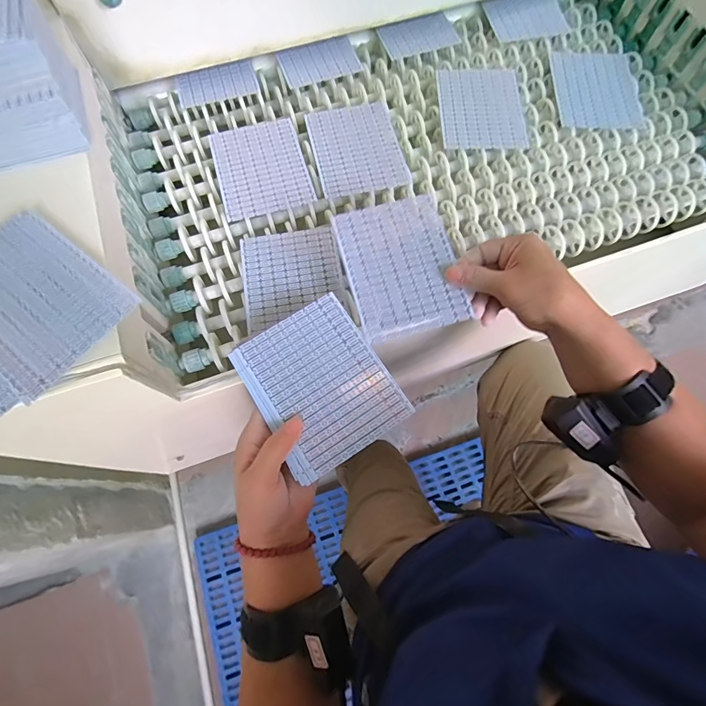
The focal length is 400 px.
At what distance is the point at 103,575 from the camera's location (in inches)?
45.23

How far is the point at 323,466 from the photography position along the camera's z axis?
0.33 m

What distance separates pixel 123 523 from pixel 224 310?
0.81 meters

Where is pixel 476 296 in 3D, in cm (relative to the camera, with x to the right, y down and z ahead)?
(11.4, -5.2, 36.8)

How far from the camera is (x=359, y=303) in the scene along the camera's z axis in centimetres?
36.5

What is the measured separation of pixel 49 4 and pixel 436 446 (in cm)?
123.6

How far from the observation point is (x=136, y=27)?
0.45 meters

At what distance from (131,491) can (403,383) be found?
0.84m

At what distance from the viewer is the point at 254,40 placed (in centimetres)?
50.3

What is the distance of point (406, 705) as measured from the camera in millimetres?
241

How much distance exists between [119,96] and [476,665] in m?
0.70

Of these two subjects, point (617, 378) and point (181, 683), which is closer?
point (617, 378)

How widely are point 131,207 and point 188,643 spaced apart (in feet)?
3.98

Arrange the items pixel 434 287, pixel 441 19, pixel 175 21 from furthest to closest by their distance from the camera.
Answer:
pixel 441 19 > pixel 175 21 > pixel 434 287

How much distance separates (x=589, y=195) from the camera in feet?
1.54

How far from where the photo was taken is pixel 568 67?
1.731ft

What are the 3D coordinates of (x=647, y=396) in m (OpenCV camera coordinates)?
(0.237, 0.035, 0.322)

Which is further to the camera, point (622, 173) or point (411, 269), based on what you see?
point (622, 173)

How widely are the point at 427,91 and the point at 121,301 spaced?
47.5 centimetres

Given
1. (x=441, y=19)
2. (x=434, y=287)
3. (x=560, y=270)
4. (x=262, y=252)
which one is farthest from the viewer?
(x=441, y=19)

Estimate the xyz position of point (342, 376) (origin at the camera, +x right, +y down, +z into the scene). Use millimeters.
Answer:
(-9, 20, 347)

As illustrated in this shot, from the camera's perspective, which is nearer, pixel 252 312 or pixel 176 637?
pixel 252 312

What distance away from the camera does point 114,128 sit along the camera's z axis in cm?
46.6
